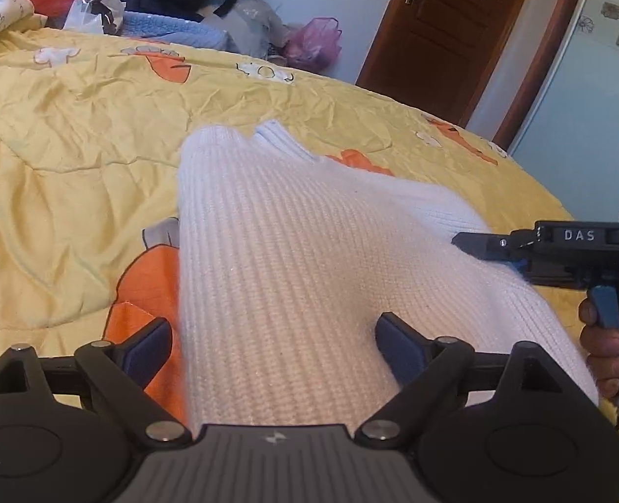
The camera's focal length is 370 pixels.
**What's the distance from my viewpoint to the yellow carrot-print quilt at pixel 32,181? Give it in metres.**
That's 0.20 m.

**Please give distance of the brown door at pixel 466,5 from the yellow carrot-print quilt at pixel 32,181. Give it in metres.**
Roughly 2.59 m in a straight line.

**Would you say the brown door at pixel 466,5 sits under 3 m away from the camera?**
Yes.

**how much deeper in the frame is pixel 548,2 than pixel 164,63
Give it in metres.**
Around 1.23 m, I think.

